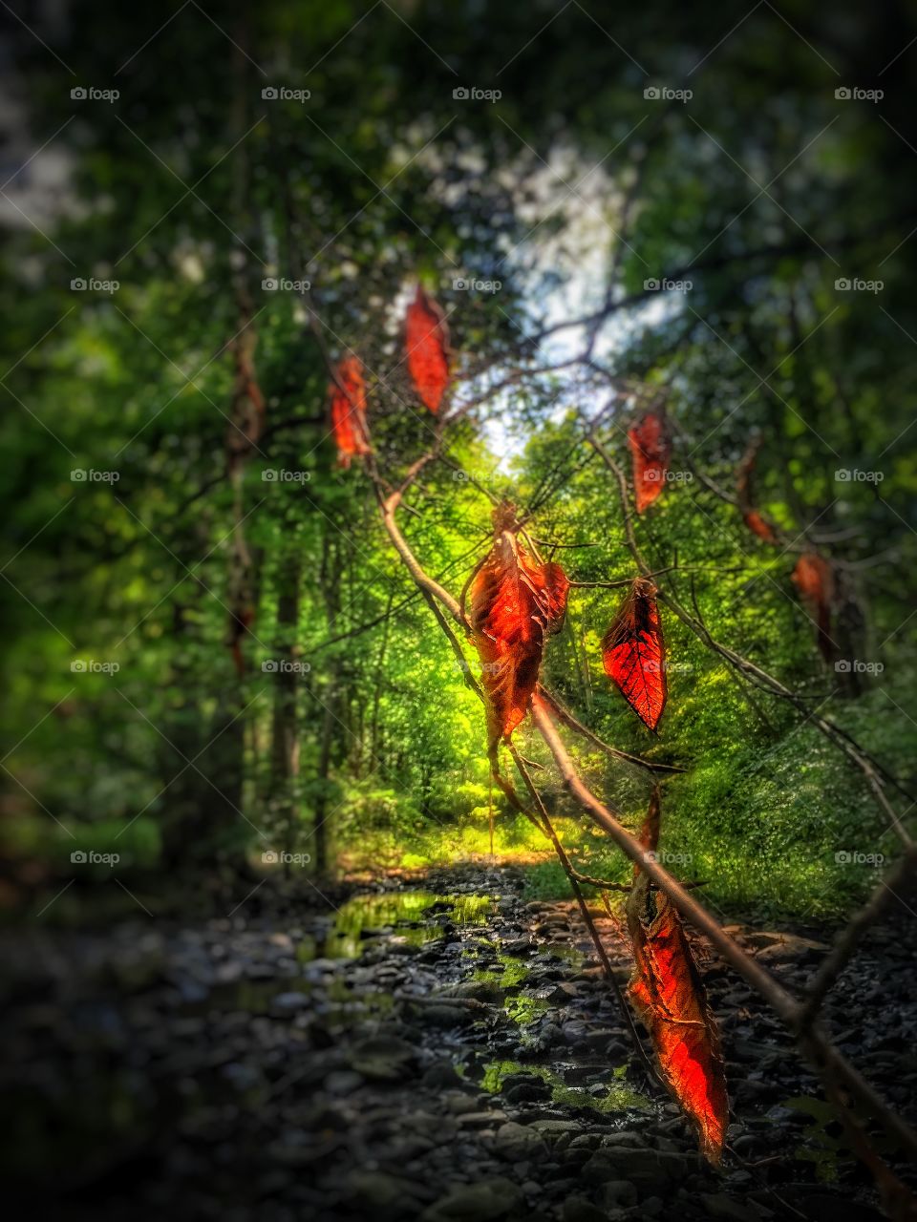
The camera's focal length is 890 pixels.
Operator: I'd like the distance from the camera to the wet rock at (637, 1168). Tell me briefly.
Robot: Somewhere near 1.38 metres.
